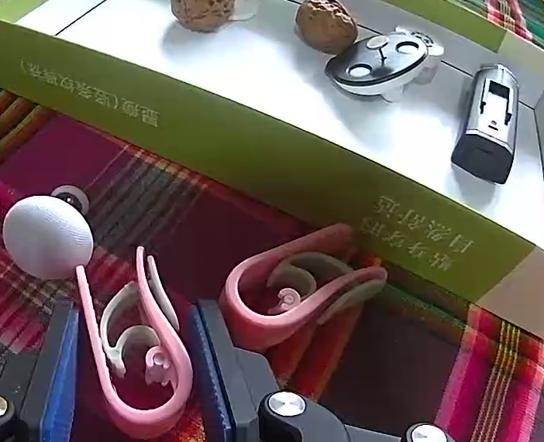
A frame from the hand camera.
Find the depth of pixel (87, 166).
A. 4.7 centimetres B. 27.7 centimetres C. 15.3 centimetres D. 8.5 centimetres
C. 15.3 centimetres

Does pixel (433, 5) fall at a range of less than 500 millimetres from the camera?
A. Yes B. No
A. Yes

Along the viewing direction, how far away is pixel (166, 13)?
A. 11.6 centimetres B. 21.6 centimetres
B. 21.6 centimetres

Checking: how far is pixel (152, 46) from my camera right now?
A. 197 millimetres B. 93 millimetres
A. 197 millimetres

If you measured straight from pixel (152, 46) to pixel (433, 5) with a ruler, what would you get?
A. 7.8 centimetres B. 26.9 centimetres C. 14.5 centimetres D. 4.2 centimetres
C. 14.5 centimetres

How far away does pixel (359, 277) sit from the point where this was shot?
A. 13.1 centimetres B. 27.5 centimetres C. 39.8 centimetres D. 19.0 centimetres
A. 13.1 centimetres

